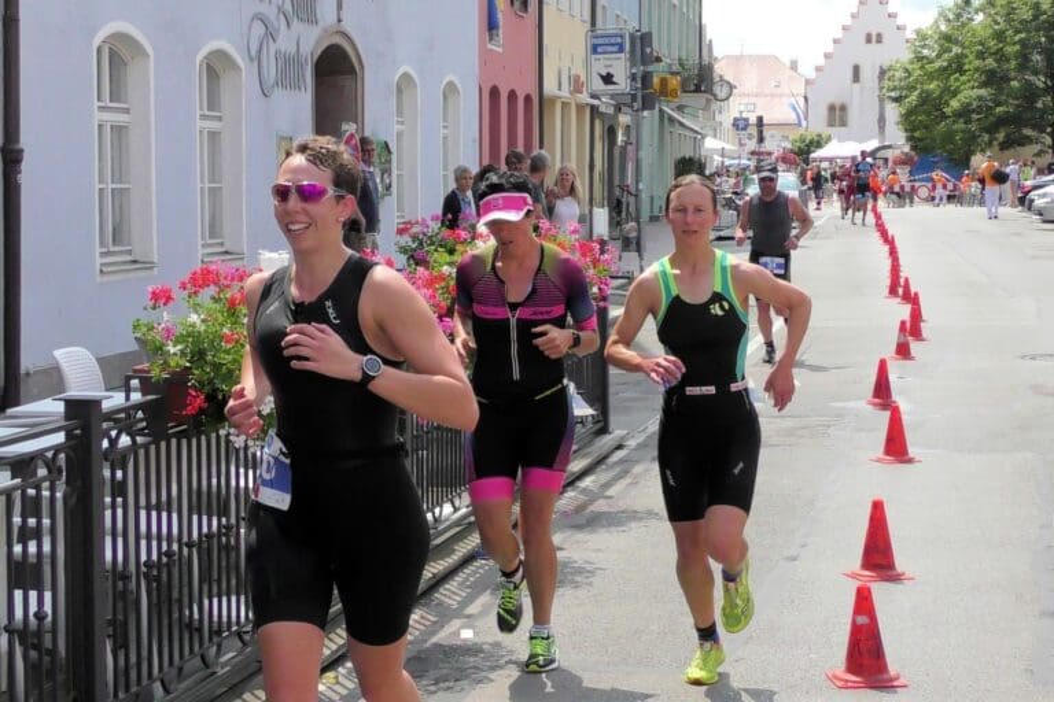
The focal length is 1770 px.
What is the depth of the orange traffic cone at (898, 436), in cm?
1133.6
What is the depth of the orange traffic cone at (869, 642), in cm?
636.3
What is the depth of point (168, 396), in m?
6.43
